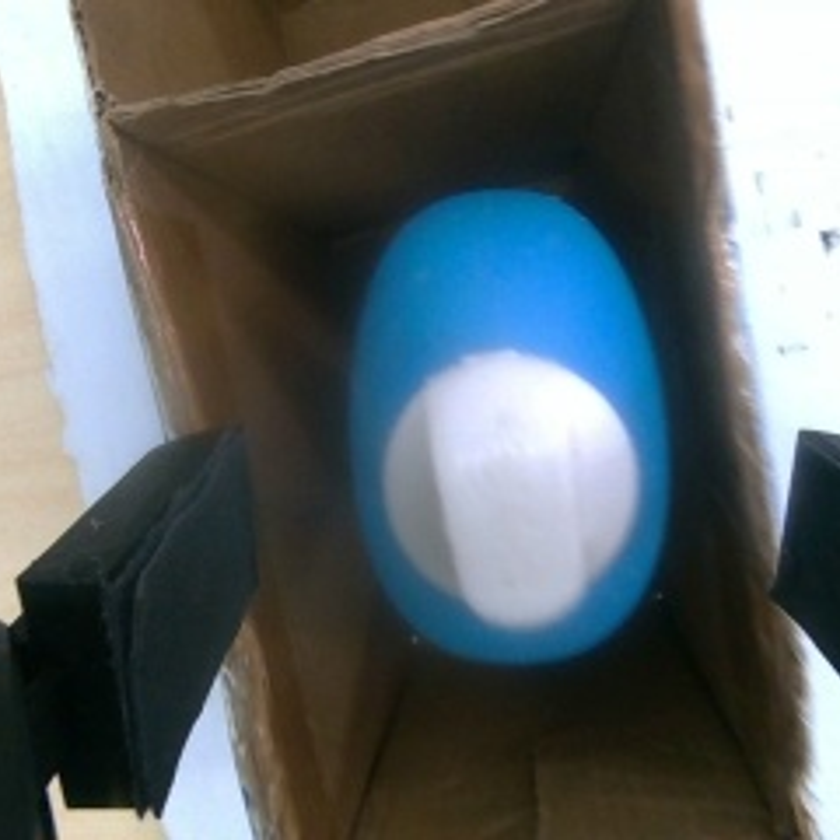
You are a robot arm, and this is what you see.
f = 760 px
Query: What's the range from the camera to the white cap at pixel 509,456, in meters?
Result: around 0.097 m
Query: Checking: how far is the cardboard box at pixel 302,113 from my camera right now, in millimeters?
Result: around 139 mm
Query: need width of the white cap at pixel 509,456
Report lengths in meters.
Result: around 0.034 m
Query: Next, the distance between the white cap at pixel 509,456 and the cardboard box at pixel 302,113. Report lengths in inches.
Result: around 3.2 in
